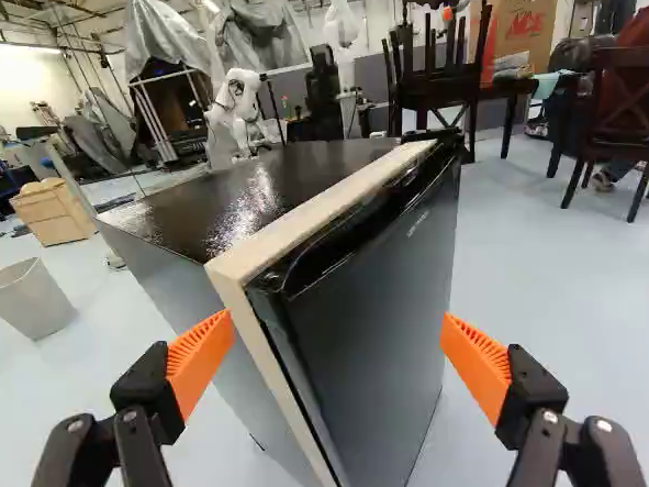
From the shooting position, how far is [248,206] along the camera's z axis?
32.6cm

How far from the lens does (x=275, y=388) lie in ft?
0.95

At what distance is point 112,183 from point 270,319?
7241 mm

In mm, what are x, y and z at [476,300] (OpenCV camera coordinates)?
(685, 259, 1130)

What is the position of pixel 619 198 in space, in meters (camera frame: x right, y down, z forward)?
(2.031, -0.314, 1.656)

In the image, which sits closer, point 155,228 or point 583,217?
point 155,228

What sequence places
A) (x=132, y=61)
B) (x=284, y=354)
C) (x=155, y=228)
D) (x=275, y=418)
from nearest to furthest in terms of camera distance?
1. (x=284, y=354)
2. (x=155, y=228)
3. (x=275, y=418)
4. (x=132, y=61)

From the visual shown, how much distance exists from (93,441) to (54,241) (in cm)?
383.8

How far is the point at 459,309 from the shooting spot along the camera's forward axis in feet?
3.63

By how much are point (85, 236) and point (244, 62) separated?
8.752 feet

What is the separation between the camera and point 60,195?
2527 mm

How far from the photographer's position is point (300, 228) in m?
0.25

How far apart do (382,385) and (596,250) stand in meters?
1.63

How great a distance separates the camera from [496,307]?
1.07 metres

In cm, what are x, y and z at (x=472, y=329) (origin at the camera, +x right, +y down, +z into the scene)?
(8.8, 5.1, 14.7)

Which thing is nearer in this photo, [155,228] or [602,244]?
[155,228]

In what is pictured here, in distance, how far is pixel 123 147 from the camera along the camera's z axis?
270.47 inches

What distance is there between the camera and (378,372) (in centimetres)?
33.3

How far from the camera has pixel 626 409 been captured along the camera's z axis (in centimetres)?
65.5

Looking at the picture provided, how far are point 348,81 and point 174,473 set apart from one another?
2210mm

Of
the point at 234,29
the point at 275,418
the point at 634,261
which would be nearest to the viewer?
the point at 275,418

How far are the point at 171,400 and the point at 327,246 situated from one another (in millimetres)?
144

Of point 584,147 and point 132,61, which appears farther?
point 132,61
